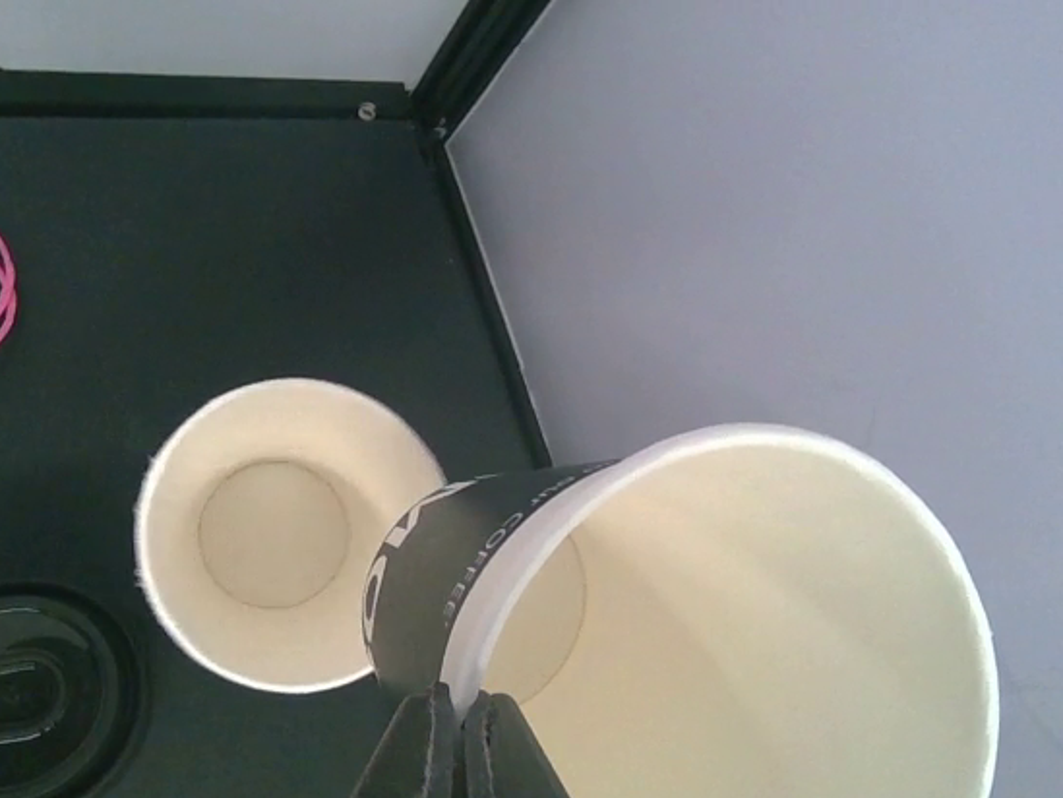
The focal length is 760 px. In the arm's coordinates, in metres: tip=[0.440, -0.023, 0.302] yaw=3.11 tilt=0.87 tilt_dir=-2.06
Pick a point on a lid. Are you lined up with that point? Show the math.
Lid: at (8, 707)
Spot straight below the gripper: (457, 731)
Gap right in the image ≈ -0.059 m
Gap up in the image ≈ 0.000 m
Image right, in the arm's axes = (cos(yaw), sin(yaw)) = (cos(3.11), sin(3.11)) = (-1.000, 0.032)
Image up, in the arm's axes = (-sin(yaw), cos(yaw)) = (-0.032, -1.000)
Move = gap right * image right + gap up * image up = -0.059 * (-1.000, 0.032) + 0.000 * (-0.032, -1.000) = (0.059, -0.002) m
New position = tip + move = (0.440, -0.023) + (0.059, -0.002) = (0.499, -0.025) m
Length of the move = sqrt(0.059^2 + (-0.002)^2) = 0.059 m
Lined up (within 0.02 m)? 0.059 >= 0.02, so no
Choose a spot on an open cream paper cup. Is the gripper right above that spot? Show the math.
Open cream paper cup: at (792, 661)
Spot straight below the gripper: (457, 731)
Gap right in the image ≈ 0.084 m
Gap up in the image ≈ 0.011 m
Image right, in the arm's axes = (cos(yaw), sin(yaw)) = (cos(3.11), sin(3.11)) = (-1.000, 0.032)
Image up, in the arm's axes = (-sin(yaw), cos(yaw)) = (-0.032, -1.000)
Move = gap right * image right + gap up * image up = 0.084 * (-1.000, 0.032) + 0.011 * (-0.032, -1.000) = (-0.084, -0.008) m
New position = tip + move = (0.440, -0.023) + (-0.084, -0.008) = (0.356, -0.031) m
Length of the move = sqrt((-0.084)^2 + (-0.008)^2) = 0.084 m
Lined up (within 0.02 m)? 0.084 >= 0.02, so no
